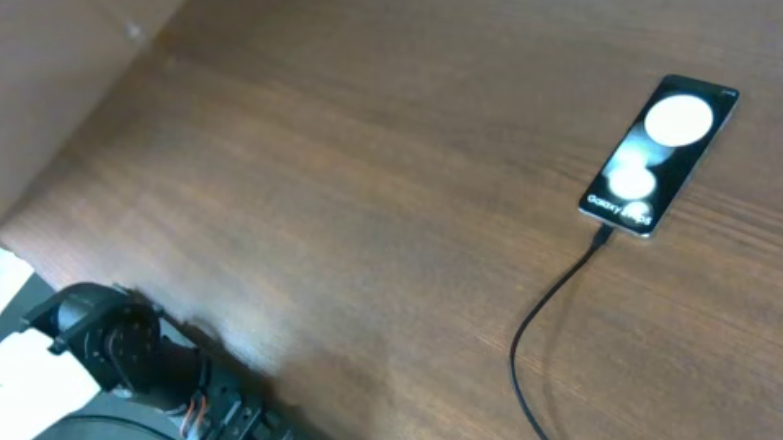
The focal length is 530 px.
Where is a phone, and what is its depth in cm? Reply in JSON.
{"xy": [685, 113], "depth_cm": 48.1}
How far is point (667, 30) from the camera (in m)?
0.533
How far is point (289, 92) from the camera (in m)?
0.702
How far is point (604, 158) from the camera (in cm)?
49.6
